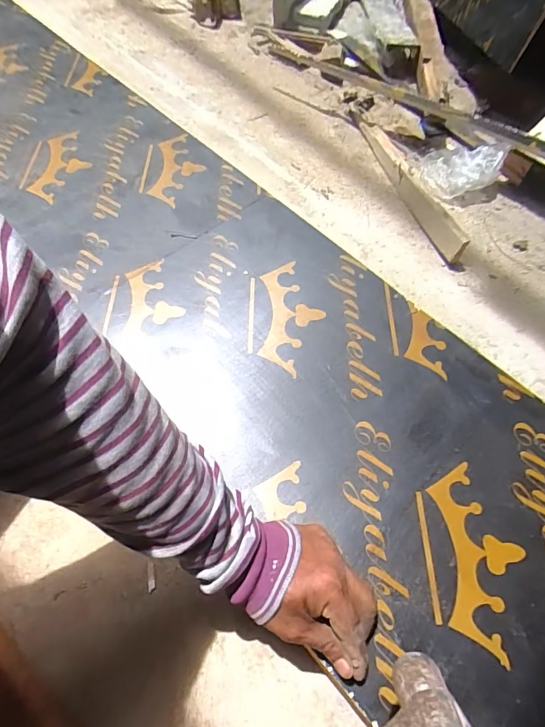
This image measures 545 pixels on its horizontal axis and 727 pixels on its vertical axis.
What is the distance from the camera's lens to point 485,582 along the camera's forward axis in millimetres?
390

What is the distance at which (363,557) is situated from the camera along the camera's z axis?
0.398 metres

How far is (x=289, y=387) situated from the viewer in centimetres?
48.5

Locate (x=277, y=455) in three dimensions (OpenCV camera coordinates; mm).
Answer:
(5, 98, 445)

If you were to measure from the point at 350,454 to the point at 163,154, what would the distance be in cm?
56.0

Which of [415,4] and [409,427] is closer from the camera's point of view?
[409,427]

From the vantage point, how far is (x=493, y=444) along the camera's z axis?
1.501ft

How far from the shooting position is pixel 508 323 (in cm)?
62.2

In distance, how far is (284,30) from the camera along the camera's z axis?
3.130ft

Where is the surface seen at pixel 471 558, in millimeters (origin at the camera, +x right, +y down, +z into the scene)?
(191, 188, 401)

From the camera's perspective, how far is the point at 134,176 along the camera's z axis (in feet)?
2.119

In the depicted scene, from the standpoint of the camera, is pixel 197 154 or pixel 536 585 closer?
pixel 536 585

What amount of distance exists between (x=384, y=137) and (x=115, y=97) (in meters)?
0.504

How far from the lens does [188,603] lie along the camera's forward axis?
1.376 ft

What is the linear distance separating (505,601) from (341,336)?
1.029 feet

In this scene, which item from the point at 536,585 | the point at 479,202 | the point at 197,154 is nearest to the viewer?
the point at 536,585

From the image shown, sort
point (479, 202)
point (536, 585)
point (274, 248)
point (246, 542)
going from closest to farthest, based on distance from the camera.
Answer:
point (246, 542), point (536, 585), point (274, 248), point (479, 202)

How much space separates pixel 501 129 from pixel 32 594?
37.55 inches

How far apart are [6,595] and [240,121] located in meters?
0.839

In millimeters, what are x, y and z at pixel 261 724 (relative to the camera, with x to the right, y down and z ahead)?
(-10, 326, 377)

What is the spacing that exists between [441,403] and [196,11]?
3.676ft

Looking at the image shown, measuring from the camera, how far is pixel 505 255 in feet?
2.259

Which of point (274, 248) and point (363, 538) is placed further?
point (274, 248)
